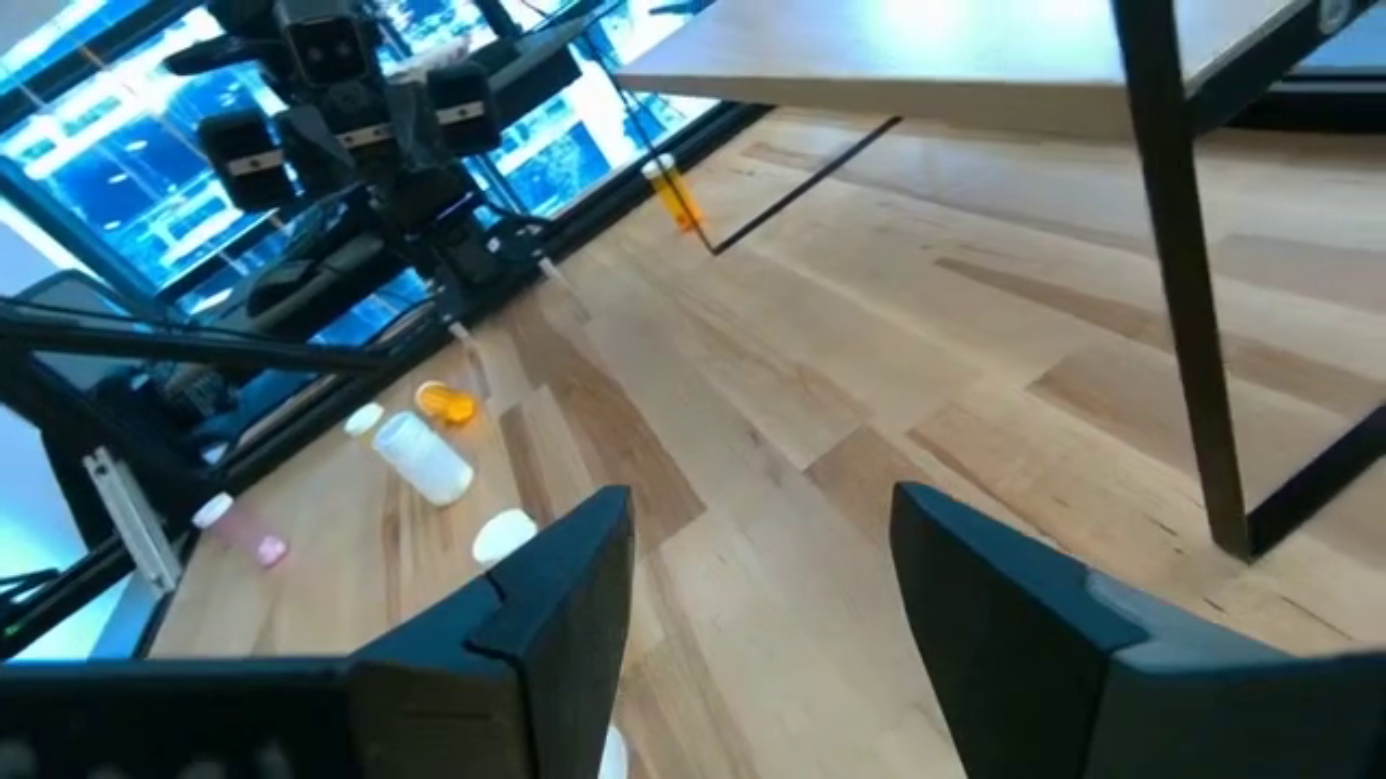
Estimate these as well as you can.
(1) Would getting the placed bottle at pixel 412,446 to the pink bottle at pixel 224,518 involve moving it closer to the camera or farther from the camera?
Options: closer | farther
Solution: farther
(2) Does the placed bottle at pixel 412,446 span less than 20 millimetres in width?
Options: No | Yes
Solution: No
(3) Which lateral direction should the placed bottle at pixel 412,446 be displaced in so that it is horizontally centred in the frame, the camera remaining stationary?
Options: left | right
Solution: right
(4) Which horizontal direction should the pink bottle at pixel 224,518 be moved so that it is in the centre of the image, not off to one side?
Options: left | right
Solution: right
